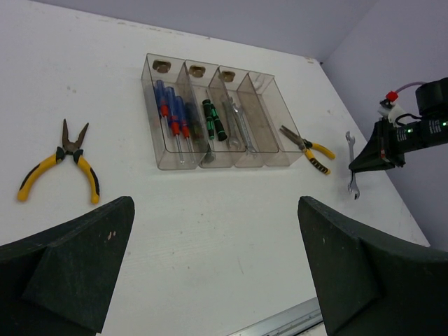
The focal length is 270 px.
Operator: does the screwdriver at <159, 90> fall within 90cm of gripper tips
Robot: Yes.
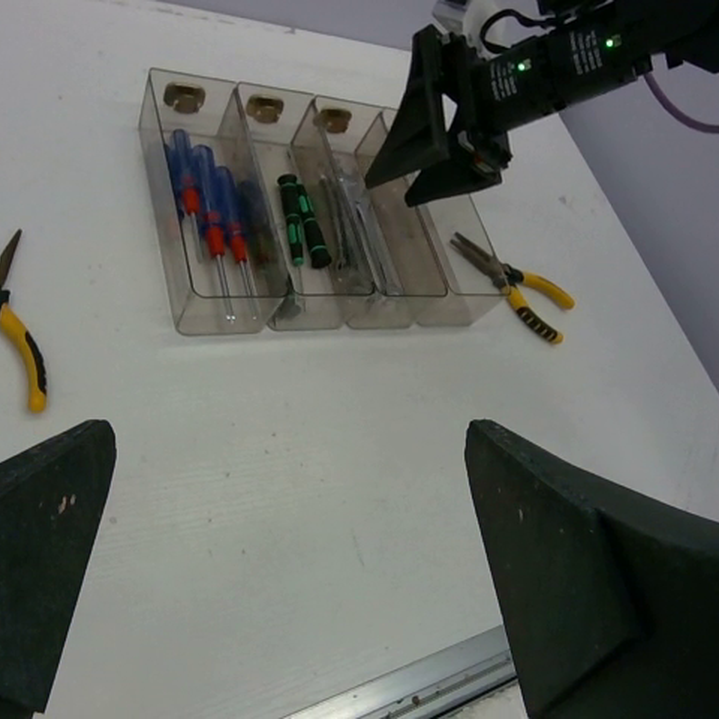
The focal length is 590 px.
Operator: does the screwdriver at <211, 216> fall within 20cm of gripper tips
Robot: No.
